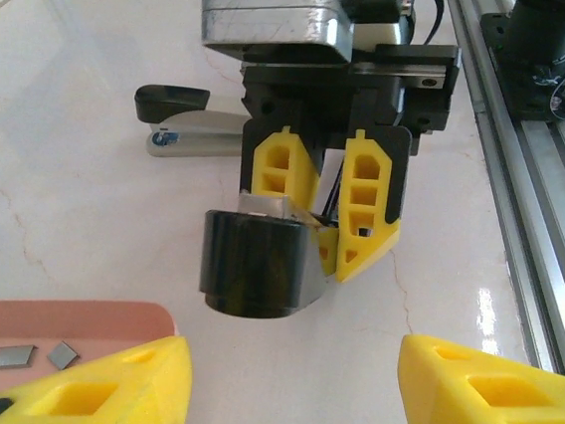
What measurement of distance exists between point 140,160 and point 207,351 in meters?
0.204

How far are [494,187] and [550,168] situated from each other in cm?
5.2

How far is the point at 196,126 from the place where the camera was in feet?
1.147

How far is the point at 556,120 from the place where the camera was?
35.1cm

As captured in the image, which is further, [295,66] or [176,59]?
[176,59]

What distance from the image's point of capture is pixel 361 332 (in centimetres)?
24.8

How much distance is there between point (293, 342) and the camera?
9.74 inches

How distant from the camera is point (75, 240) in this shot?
0.317 m

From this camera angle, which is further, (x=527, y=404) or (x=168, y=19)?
(x=168, y=19)

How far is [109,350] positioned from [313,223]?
0.168m

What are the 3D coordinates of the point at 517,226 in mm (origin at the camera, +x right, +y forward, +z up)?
(179, 293, -11)

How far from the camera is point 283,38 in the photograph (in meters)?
0.108

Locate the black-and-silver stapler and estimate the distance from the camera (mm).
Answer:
[184, 131], 365 mm

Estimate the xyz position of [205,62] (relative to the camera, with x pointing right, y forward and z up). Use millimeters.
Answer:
(-94, 476, 182)

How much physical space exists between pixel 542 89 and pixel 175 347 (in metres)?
0.420

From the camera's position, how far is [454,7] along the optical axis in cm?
51.1

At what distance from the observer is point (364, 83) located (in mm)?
158

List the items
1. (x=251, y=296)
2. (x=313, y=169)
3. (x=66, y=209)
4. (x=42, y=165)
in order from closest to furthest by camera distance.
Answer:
(x=251, y=296) → (x=313, y=169) → (x=66, y=209) → (x=42, y=165)
